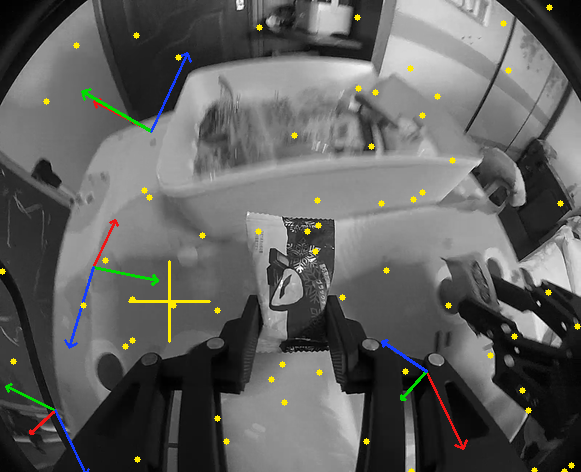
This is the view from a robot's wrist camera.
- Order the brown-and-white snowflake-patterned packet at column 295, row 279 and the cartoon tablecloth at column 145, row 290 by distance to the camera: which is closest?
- the brown-and-white snowflake-patterned packet
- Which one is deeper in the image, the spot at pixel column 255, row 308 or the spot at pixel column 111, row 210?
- the spot at pixel column 111, row 210
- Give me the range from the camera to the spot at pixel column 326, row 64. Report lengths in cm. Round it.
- 25 cm
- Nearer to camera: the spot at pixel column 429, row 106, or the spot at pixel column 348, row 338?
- the spot at pixel column 348, row 338
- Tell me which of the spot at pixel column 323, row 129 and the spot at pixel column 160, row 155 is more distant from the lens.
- the spot at pixel column 323, row 129
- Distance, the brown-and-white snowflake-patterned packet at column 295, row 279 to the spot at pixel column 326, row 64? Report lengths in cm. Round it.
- 33 cm
